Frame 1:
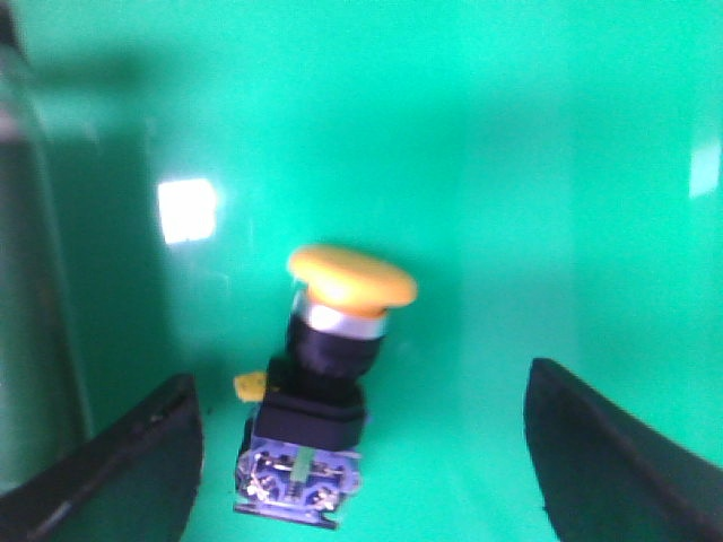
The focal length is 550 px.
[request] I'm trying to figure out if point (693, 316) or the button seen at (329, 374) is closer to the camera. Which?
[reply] button seen at (329, 374)
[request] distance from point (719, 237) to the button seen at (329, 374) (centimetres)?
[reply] 13.8
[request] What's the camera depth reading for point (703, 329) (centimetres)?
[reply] 19.7
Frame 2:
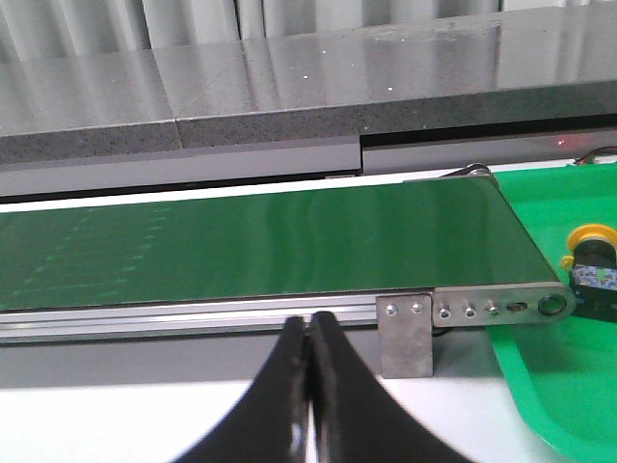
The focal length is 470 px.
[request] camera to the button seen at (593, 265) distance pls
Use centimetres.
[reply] 35.4
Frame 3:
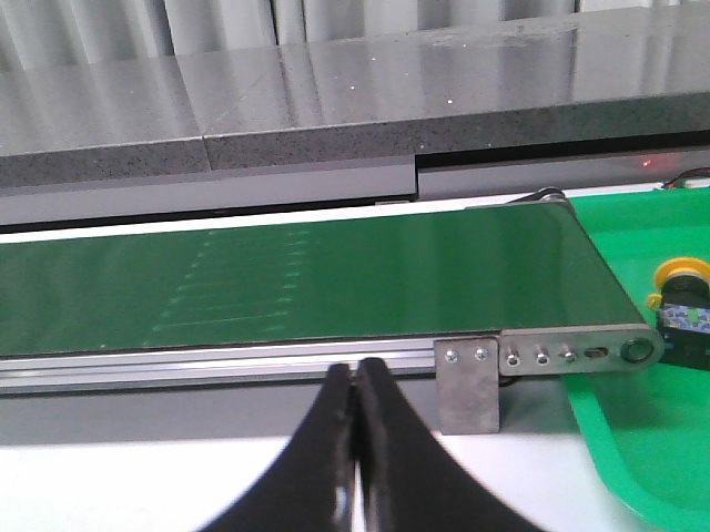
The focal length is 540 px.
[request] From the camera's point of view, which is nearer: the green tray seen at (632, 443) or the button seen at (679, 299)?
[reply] green tray
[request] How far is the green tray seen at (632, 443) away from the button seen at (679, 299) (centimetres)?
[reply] 11.2
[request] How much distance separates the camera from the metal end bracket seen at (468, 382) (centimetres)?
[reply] 30.3
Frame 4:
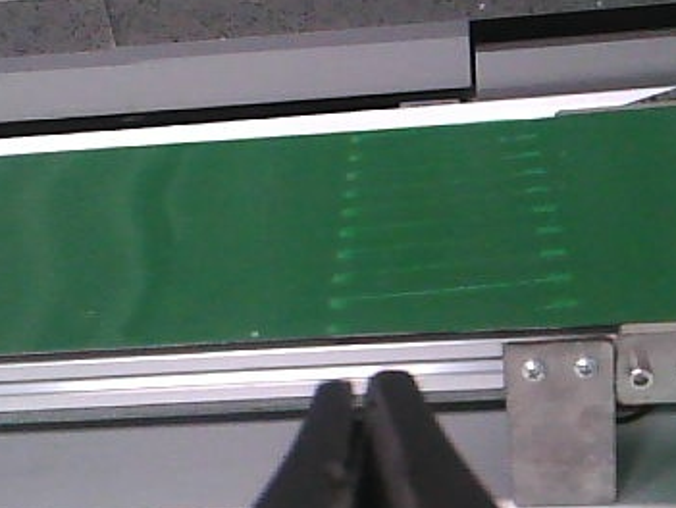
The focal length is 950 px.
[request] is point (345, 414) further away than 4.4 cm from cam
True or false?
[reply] true
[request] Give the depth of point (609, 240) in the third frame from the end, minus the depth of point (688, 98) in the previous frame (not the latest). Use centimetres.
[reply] -14.4
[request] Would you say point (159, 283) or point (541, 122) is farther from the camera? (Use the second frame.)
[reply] point (541, 122)
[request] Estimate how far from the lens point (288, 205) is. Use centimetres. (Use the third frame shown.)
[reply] 63.2
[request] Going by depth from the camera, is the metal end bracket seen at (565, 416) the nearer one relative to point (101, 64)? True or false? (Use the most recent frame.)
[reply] true
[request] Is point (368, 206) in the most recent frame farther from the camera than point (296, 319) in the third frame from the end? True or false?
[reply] true
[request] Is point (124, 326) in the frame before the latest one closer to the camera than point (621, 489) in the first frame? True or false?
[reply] false
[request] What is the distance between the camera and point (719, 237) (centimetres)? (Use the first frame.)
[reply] 18.7
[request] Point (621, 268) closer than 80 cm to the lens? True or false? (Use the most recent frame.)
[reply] true
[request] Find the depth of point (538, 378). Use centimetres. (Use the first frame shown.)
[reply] 10.8
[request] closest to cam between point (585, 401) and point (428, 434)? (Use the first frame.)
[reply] point (585, 401)
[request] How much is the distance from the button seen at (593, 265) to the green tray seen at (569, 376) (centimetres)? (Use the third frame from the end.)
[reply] 9.4
